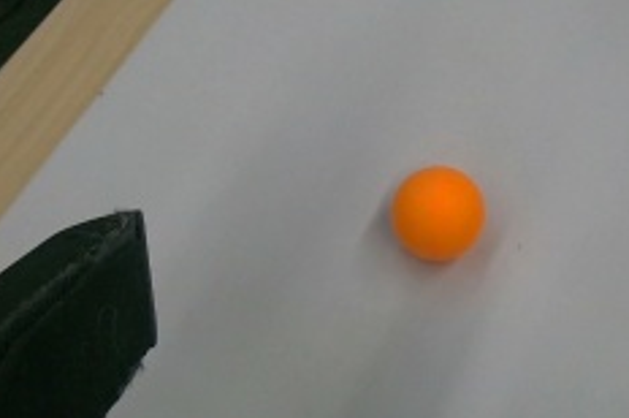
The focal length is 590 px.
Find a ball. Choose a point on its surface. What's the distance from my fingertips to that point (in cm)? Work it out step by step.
Where the fingertips would meet: at (437, 232), depth ≈ 11.4 cm
Ball: at (437, 215), depth ≈ 24.4 cm
Ahead = object depth − fingertip depth = 24.4 − 11.4 = 13.0 cm
Right of the fingertips ≈ 1.1 cm
Down from the fingertips ≈ 0.2 cm
Total distance = √(ahead² + right² + down²) = √(13.0² + 1.1² + 0.2²) = 13.0 cm
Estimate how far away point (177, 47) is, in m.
0.358
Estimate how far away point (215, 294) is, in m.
0.283
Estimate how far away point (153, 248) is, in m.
0.299
